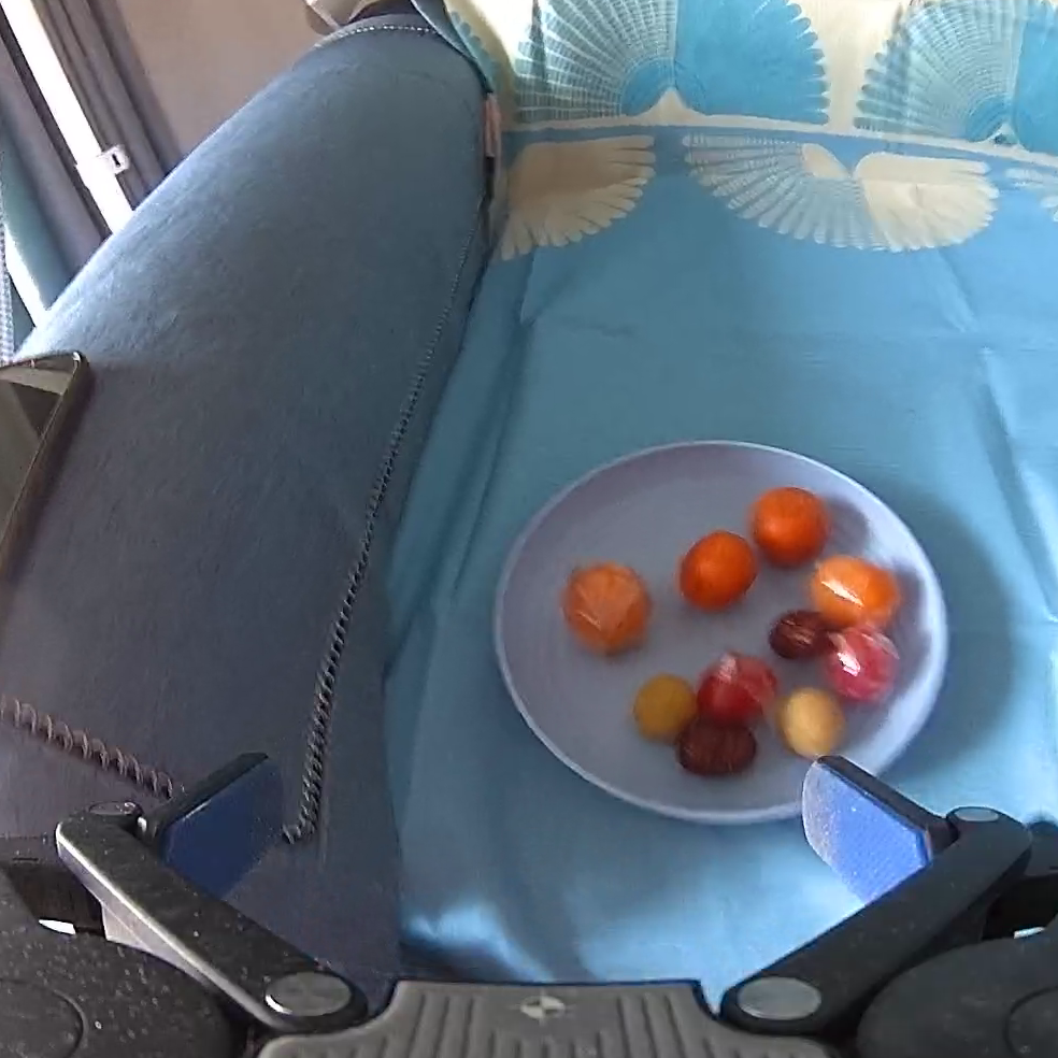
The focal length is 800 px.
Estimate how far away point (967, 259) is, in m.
0.50
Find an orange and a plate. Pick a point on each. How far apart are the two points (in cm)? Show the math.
Orange: pixel (789, 523), depth ≈ 35.3 cm
Plate: pixel (640, 508), depth ≈ 38.7 cm
Difference across the image ≈ 6.6 cm
Depth difference = 38.7 − 35.3 = 3.4 cm
Straight-line distance = √(difference across the image² + depth difference²) = √(6.6² + 3.4²) = 7.4 cm
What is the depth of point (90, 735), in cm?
21.1
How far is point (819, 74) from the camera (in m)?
0.54
